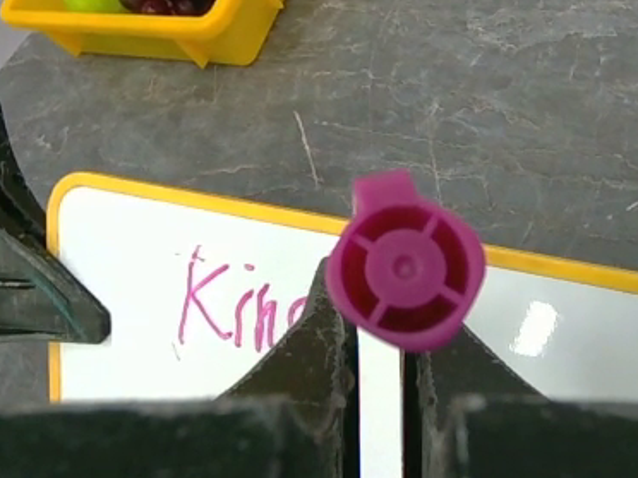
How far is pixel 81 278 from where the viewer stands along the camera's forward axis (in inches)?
11.32

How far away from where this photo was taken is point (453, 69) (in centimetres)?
41.7

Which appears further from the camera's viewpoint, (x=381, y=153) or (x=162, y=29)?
(x=162, y=29)

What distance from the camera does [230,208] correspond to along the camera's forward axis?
0.811ft

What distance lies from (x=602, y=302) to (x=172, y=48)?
42.1 centimetres

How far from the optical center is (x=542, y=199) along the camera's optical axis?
0.353 meters

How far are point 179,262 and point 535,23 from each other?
0.277m

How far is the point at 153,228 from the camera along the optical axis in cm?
26.6

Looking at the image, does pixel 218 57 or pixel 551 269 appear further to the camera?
pixel 218 57

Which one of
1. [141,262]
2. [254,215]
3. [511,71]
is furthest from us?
[511,71]

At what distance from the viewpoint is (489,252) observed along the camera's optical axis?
19.9cm

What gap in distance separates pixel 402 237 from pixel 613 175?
0.992 ft

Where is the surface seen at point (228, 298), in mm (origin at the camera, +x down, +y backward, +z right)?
(22, -252, -32)

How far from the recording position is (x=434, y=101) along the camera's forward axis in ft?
1.355

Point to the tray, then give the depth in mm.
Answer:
(139, 36), 523 mm

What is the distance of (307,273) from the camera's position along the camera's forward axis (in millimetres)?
234

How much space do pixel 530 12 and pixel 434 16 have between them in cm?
6.6

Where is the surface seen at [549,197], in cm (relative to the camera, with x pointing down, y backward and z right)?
(-2.2, -35.2, 12.5)
